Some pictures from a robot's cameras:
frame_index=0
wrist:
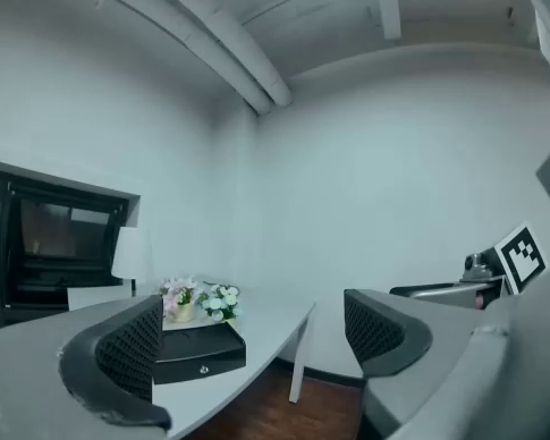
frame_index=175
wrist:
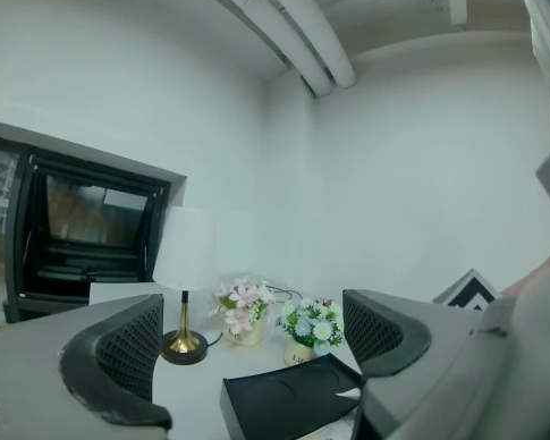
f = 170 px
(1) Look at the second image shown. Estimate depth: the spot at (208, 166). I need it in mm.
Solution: The camera is 976 mm from the spot at (208, 166).
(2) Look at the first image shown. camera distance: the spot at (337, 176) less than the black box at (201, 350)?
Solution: No
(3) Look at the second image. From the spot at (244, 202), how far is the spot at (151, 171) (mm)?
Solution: Straight line: 658 mm.
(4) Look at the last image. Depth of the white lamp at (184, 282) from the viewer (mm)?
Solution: Roughly 309 mm from the viewpoint.
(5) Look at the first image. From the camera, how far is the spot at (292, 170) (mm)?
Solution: That's 1316 mm.
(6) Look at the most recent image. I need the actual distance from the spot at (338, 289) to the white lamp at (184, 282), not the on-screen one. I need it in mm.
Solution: I'd say 1049 mm.
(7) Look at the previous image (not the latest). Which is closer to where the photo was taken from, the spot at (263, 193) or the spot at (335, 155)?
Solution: The spot at (335, 155).
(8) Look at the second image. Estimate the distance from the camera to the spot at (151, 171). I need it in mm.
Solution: The spot at (151, 171) sits about 793 mm away.
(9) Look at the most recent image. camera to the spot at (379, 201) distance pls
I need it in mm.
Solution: Maybe 1002 mm.
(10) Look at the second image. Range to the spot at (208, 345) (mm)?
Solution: I'd say 392 mm.
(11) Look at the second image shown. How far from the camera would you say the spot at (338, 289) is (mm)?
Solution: It's about 1098 mm away.
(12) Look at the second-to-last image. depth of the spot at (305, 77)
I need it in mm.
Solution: Depth: 1295 mm.
